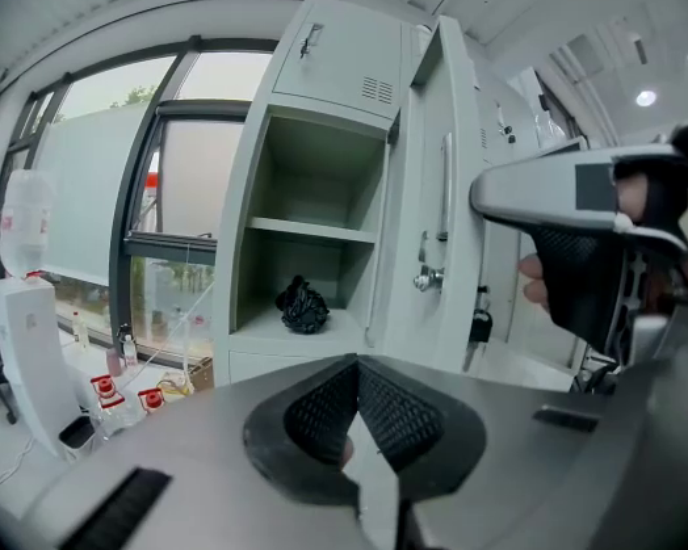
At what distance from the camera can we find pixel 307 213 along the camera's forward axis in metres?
0.678

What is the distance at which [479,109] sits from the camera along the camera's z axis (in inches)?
15.00

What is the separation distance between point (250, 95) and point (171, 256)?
1.087 metres

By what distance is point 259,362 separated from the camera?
1.073ft

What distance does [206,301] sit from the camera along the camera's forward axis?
1088 mm

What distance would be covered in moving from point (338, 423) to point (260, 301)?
1.765 feet

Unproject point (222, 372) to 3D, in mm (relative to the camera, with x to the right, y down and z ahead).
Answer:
(-218, 177, 314)

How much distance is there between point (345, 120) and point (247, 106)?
1015mm

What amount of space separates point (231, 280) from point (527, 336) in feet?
1.834

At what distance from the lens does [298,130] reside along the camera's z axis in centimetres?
36.3

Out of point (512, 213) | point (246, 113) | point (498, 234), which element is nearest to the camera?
point (512, 213)

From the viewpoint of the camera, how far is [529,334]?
29.6cm

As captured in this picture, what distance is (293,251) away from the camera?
68.7cm

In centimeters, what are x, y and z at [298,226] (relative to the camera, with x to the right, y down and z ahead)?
(-7.9, -8.3, 33.1)

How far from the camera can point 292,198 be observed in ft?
2.164

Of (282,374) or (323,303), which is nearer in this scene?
(282,374)

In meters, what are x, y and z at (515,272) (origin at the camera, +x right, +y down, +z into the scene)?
(0.373, 0.002, 0.348)

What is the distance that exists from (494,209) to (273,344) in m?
0.352

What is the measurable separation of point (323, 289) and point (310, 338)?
1.228 feet

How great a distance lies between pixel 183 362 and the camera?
3.090ft

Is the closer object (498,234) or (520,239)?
(520,239)

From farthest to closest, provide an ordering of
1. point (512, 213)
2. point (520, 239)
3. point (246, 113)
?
point (246, 113), point (520, 239), point (512, 213)

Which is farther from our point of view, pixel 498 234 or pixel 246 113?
pixel 246 113
